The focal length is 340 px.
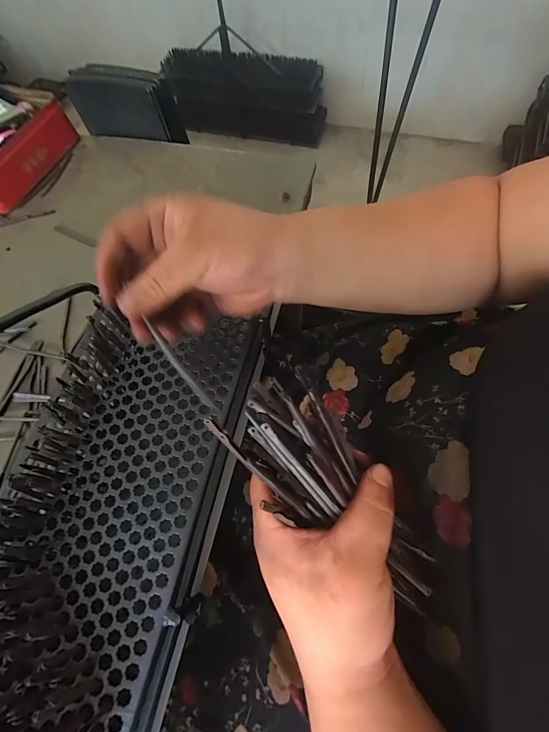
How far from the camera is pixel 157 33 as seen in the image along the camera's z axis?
120.1 cm

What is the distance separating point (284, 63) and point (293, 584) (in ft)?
4.543

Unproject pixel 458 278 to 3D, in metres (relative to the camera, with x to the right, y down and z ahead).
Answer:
(0.154, -0.073, 0.284)

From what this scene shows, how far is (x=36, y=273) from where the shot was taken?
1.445 ft

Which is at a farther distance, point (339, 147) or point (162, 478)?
point (339, 147)

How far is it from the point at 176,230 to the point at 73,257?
0.321 m

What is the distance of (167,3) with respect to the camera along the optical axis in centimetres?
107.7

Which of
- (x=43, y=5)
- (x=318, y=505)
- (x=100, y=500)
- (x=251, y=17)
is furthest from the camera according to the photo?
(x=43, y=5)

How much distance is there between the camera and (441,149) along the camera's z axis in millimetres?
1234

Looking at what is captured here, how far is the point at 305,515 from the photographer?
18.7 cm

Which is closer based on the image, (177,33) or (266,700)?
(266,700)

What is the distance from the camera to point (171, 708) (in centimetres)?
30.9

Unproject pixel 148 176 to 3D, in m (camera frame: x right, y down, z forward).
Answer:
(-0.185, -0.279, 0.501)

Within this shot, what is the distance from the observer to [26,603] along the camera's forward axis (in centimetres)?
22.1

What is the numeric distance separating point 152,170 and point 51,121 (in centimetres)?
15.8

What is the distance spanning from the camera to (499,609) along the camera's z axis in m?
0.235

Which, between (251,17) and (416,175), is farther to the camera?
(416,175)

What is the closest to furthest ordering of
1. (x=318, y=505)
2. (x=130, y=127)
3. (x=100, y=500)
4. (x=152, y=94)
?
(x=318, y=505) < (x=100, y=500) < (x=152, y=94) < (x=130, y=127)

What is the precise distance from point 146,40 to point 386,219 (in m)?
1.549

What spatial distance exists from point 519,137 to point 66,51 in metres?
1.680

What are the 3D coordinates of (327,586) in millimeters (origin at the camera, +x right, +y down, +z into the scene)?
(26, 106, 164)

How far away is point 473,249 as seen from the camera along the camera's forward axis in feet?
0.891

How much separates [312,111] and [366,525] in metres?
1.448
